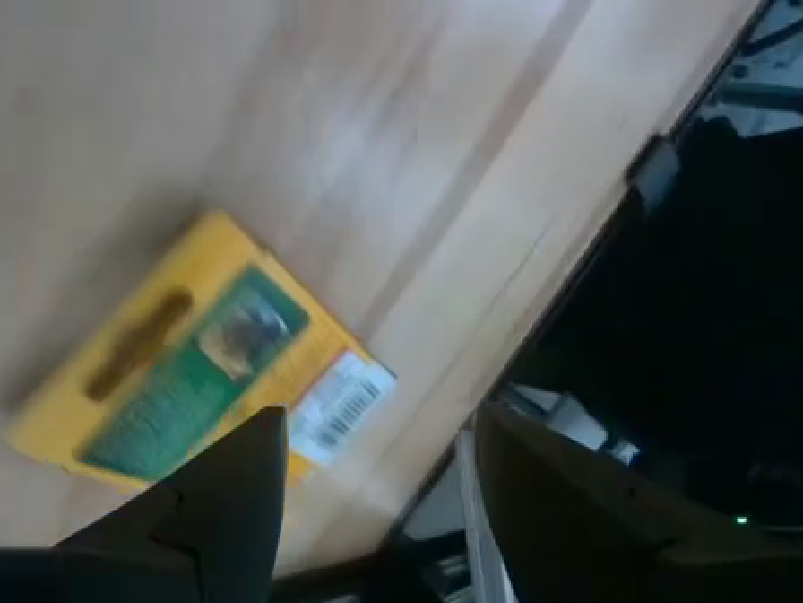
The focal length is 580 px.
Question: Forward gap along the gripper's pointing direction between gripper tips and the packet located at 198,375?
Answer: approx. 4.0 cm

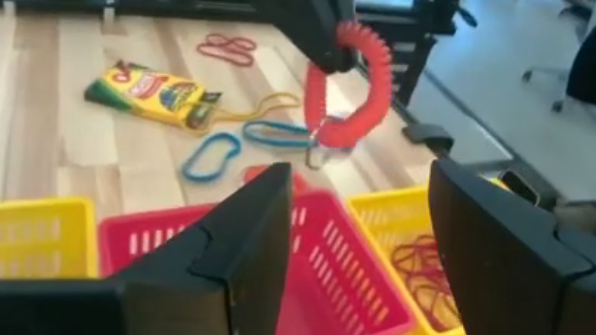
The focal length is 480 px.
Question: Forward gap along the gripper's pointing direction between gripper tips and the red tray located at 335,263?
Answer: approx. 16.7 cm

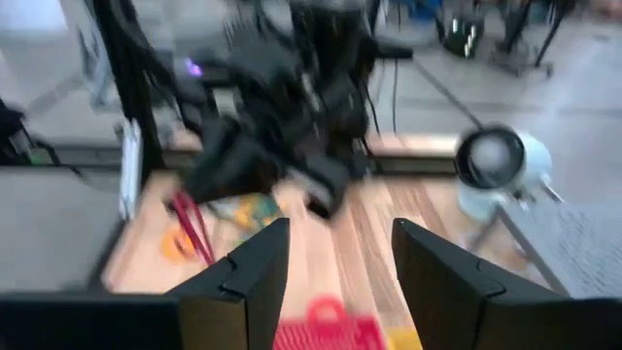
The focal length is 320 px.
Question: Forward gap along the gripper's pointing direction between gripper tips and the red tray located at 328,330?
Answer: approx. 17.5 cm

